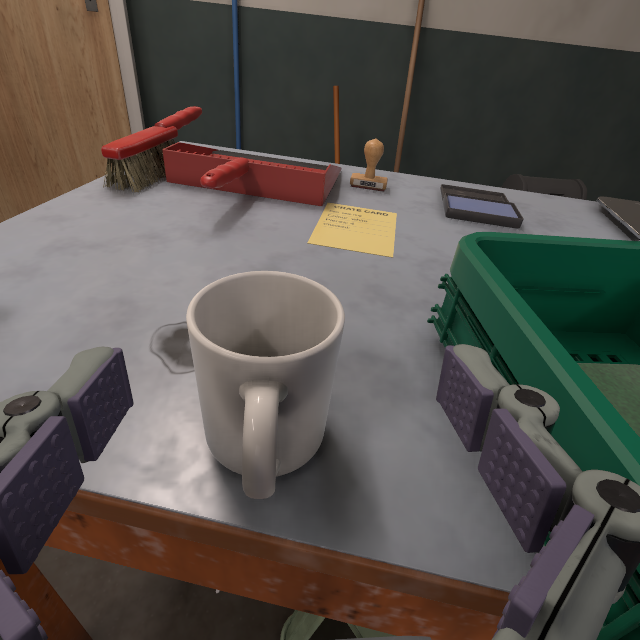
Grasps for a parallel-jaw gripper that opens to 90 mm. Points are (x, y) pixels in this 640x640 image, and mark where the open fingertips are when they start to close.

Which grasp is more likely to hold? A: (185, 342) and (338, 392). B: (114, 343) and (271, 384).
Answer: A

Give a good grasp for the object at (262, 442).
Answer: [[185, 341], [332, 400]]

